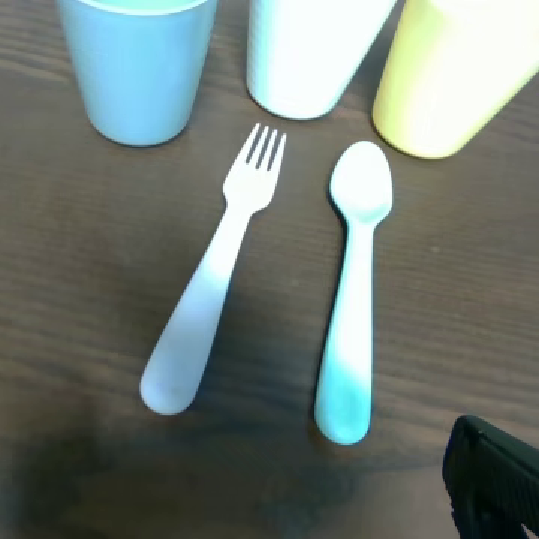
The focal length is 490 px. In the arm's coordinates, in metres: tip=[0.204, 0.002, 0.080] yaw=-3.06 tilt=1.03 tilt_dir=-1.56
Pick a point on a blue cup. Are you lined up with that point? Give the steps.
Blue cup: at (136, 68)
Spot straight below the gripper: (174, 505)
Error right in the image ≈ -0.027 m
Error up in the image ≈ 0.164 m
Image right, in the arm's axes = (cos(yaw), sin(yaw)) = (cos(-3.06), sin(-3.06)) = (-0.997, -0.082)
Image up, in the arm's axes = (-sin(yaw), cos(yaw)) = (0.082, -0.997)
Move = error right × image right + error up × image up = -0.027 × (-0.997, -0.082) + 0.164 × (0.082, -0.997) = (0.040, -0.161) m
Goal = tip + move = (0.204, 0.002) + (0.040, -0.161) = (0.244, -0.159) m
Length of the move = √(0.040² + (-0.161)²) = 0.166 m
Lined up (within 0.02 m)? 0.166 ≥ 0.02, so no
